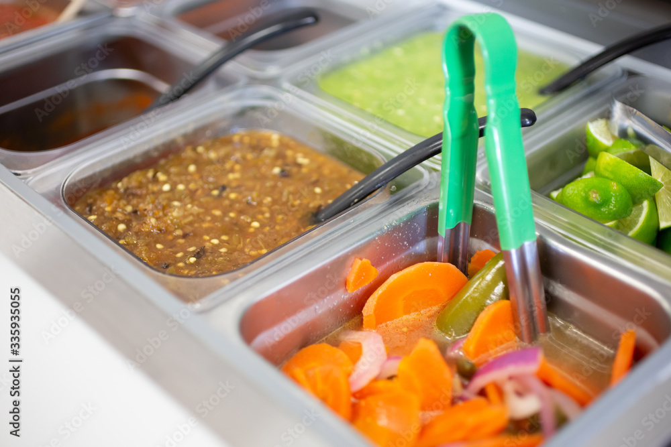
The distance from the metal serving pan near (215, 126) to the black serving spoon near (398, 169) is 17.3cm.
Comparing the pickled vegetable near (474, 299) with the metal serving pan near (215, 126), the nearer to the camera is the pickled vegetable.
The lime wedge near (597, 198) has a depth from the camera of 51.0cm.
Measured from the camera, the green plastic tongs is 42.7cm away.
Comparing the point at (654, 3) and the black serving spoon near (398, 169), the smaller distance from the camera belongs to the black serving spoon near (398, 169).
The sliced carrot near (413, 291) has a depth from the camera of 49.5cm.
